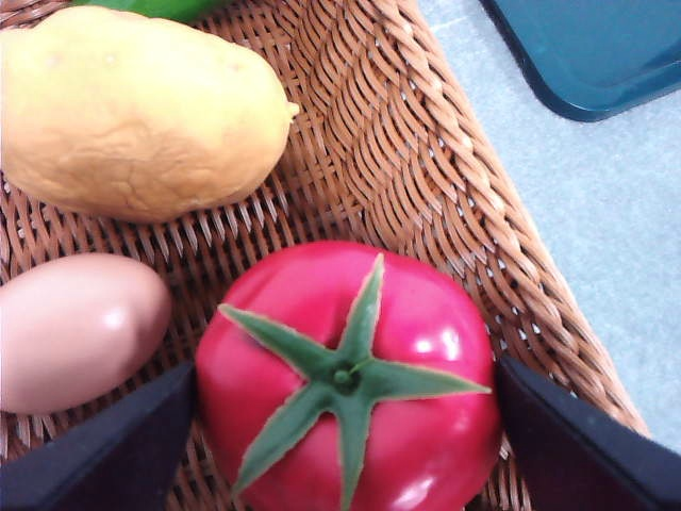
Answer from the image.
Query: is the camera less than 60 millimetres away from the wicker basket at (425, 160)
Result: No
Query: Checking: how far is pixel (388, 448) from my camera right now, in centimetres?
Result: 10.4 centimetres
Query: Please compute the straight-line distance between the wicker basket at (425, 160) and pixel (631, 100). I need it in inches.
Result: 4.9 inches
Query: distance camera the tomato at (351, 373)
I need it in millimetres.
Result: 108 millimetres
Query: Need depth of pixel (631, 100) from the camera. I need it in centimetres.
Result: 21.6 centimetres
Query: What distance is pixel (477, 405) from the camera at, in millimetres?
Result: 109 millimetres
